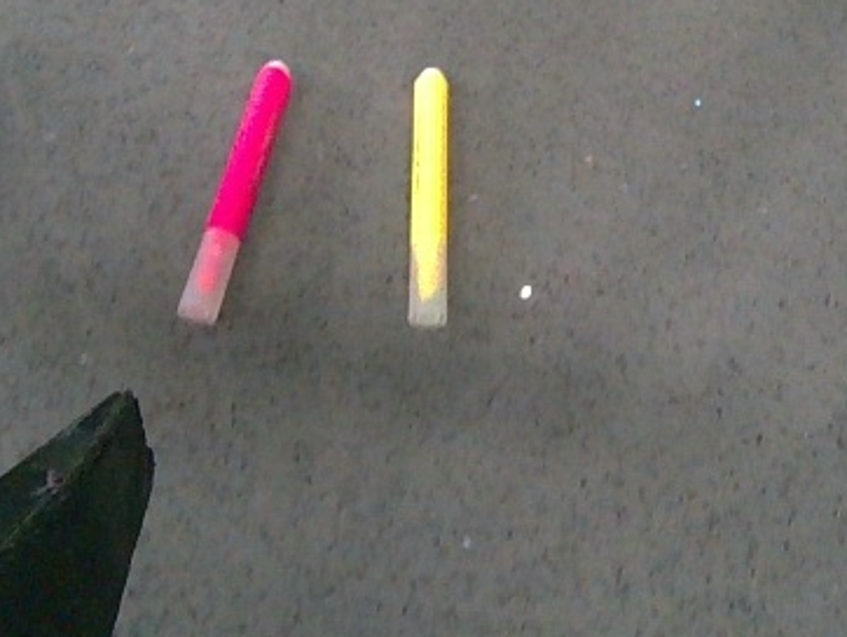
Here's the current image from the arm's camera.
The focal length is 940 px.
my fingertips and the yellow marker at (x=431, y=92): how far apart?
0.341 m
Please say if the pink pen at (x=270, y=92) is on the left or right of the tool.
Left
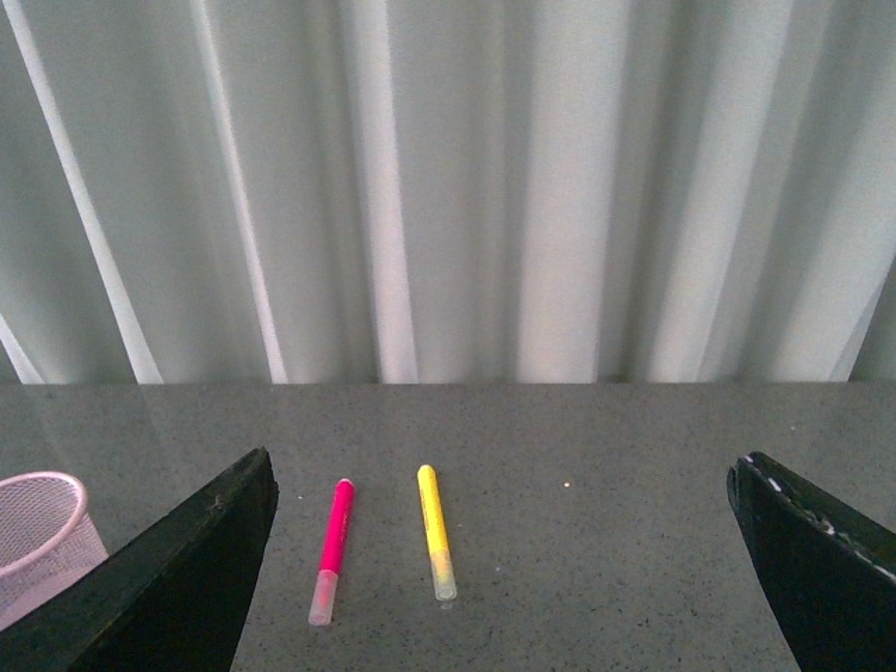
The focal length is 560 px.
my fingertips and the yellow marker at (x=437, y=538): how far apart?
0.365 m
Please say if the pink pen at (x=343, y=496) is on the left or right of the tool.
Left
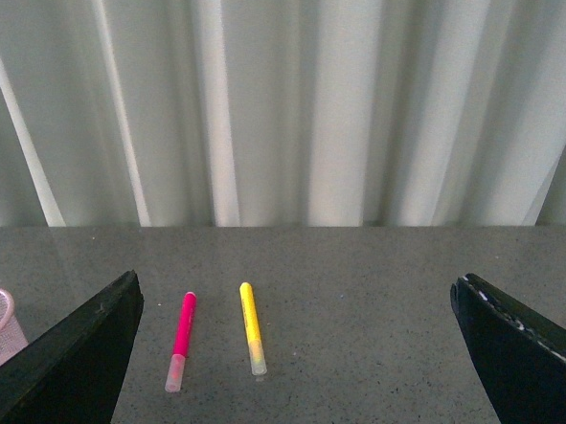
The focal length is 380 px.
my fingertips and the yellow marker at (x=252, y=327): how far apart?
0.370 m
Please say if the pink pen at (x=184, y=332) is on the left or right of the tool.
Left
